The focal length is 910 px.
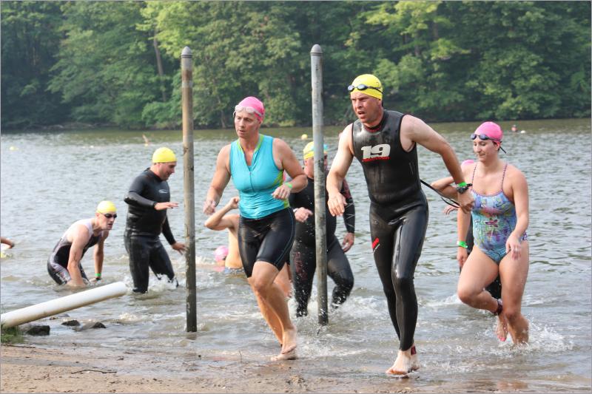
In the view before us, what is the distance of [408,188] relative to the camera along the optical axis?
6.86 metres

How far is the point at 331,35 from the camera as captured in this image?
67.0m

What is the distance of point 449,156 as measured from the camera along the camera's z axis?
688 centimetres

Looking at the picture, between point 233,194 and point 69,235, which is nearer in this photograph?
point 69,235

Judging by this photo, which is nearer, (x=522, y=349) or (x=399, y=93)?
(x=522, y=349)

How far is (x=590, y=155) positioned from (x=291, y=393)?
29.0 metres

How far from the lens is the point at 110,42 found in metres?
78.6

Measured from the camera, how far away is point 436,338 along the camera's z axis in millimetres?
9000

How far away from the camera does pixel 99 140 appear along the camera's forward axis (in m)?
58.3

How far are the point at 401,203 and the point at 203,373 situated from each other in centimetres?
198

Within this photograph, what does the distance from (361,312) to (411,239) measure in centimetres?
367

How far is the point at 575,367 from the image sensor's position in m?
7.63

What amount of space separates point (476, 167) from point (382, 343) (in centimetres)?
201

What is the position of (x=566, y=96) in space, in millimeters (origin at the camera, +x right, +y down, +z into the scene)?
(17535, -6525, 59031)

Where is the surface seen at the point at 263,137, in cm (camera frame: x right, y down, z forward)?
(-27, -51, 768)

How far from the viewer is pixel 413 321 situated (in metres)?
6.84

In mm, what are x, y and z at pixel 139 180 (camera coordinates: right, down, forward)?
(-1885, -196, 10969)

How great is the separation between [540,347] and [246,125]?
3346 millimetres

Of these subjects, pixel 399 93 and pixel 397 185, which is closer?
pixel 397 185

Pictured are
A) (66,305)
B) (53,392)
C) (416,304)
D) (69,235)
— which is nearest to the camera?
(53,392)

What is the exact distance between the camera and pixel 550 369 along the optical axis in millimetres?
7465

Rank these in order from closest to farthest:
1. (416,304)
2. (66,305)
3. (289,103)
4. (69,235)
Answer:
(416,304) → (66,305) → (69,235) → (289,103)

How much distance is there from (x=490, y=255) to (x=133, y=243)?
516 cm
